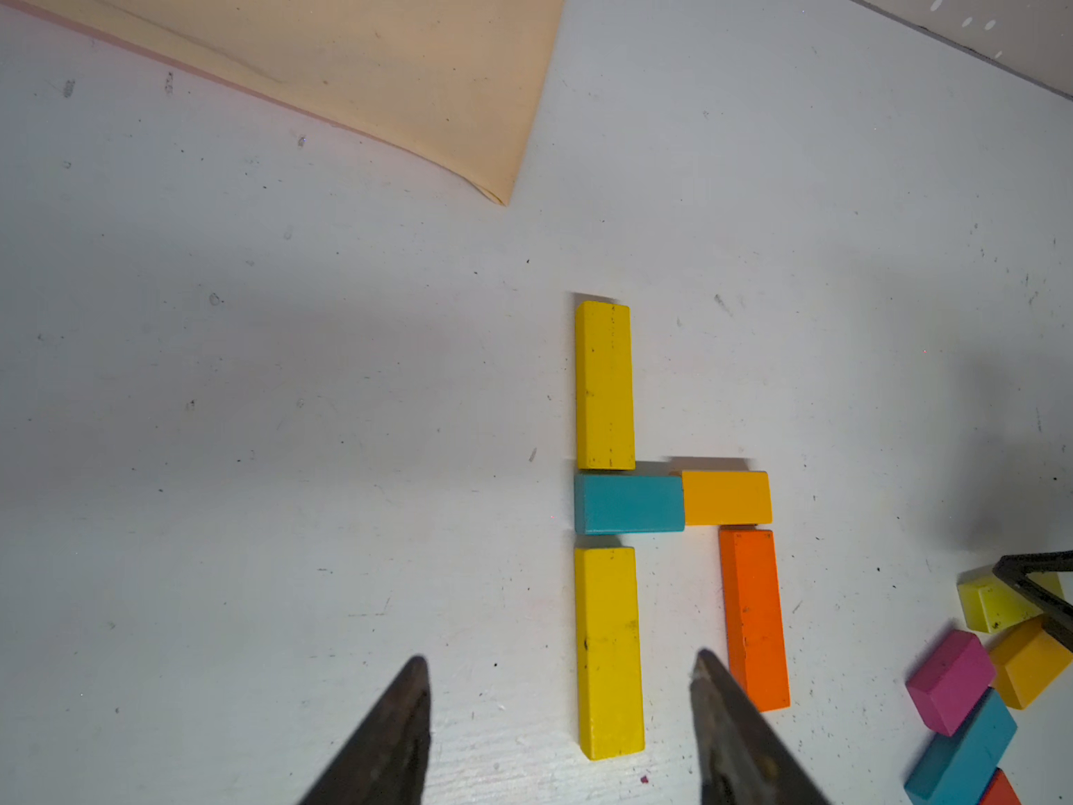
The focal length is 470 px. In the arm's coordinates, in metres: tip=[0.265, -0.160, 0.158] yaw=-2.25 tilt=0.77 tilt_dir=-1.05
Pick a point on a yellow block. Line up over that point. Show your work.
Yellow block: at (603, 568)
Spot straight below the gripper: (456, 590)
Gap right in the picture ~ 0.072 m
Gap up in the picture ~ 0.009 m
Picture right, in the arm's axes = (cos(yaw), sin(yaw)) = (cos(-2.25), sin(-2.25)) = (-0.628, -0.778)
Picture up, in the arm's axes = (-sin(yaw), cos(yaw)) = (0.778, -0.628)
Move = gap right * picture right + gap up * picture up = 0.072 * (-0.628, -0.778) + 0.009 * (0.778, -0.628) = (-0.038, -0.062) m
Target = tip + move = (0.265, -0.160) + (-0.038, -0.062) = (0.227, -0.222) m
Distance to move = sqrt((-0.038)**2 + (-0.062)**2) = 0.073 m
Lined up to begin with (within 0.02 m)? 0.073 >= 0.02, so no
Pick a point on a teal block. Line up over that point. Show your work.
Teal block: at (955, 768)
Spot straight below the gripper: (456, 590)
Gap right in the picture ~ 0.304 m
Gap up in the picture ~ -0.106 m
Picture right, in the arm's axes = (cos(yaw), sin(yaw)) = (cos(-2.25), sin(-2.25)) = (-0.628, -0.778)
Picture up, in the arm's axes = (-sin(yaw), cos(yaw)) = (0.778, -0.628)
Move = gap right * picture right + gap up * picture up = 0.304 * (-0.628, -0.778) + (-0.106) * (0.778, -0.628) = (-0.273, -0.170) m
Target = tip + move = (0.265, -0.160) + (-0.273, -0.170) = (-0.008, -0.330) m
Distance to move = sqrt((-0.273)**2 + (-0.170)**2) = 0.322 m
Lined up to begin with (within 0.02 m)? 0.322 >= 0.02, so no
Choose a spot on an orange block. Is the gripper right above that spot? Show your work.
Orange block: at (756, 649)
Spot straight below the gripper: (456, 590)
Gap right in the picture ~ 0.162 m
Gap up in the picture ~ -0.032 m
Picture right, in the arm's axes = (cos(yaw), sin(yaw)) = (cos(-2.25), sin(-2.25)) = (-0.628, -0.778)
Picture up, in the arm's axes = (-sin(yaw), cos(yaw)) = (0.778, -0.628)
Move = gap right * picture right + gap up * picture up = 0.162 * (-0.628, -0.778) + (-0.032) * (0.778, -0.628) = (-0.127, -0.106) m
Target = tip + move = (0.265, -0.160) + (-0.127, -0.106) = (0.138, -0.266) m
Distance to move = sqrt((-0.127)**2 + (-0.106)**2) = 0.165 m
Lined up (within 0.02 m)? 0.165 >= 0.02, so no
